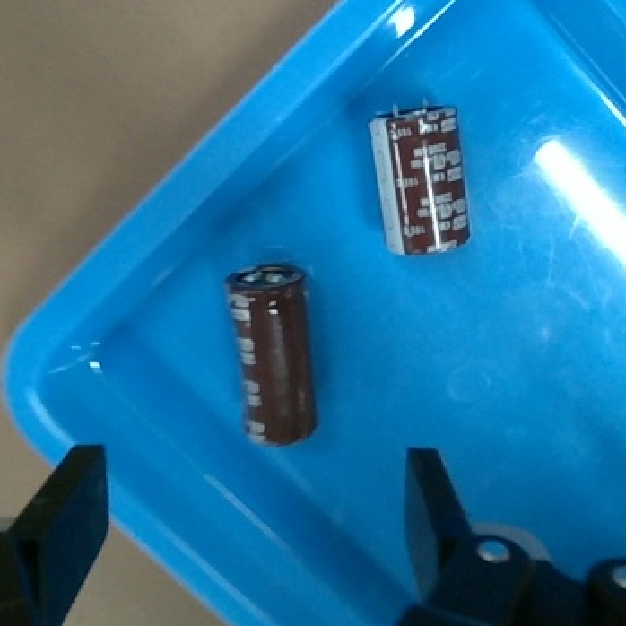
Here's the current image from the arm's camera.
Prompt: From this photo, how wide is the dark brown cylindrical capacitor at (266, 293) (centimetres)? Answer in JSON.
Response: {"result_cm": 2.5}

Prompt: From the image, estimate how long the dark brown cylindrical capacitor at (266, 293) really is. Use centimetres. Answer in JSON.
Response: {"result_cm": 6.5}

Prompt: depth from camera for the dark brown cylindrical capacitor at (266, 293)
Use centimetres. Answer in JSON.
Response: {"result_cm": 23.8}

